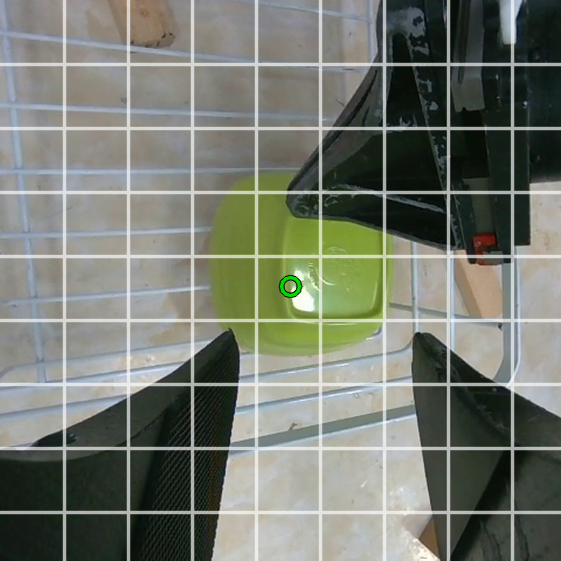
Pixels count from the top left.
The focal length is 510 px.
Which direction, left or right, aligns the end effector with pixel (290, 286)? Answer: left
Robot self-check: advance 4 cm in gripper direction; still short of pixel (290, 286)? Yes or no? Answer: yes
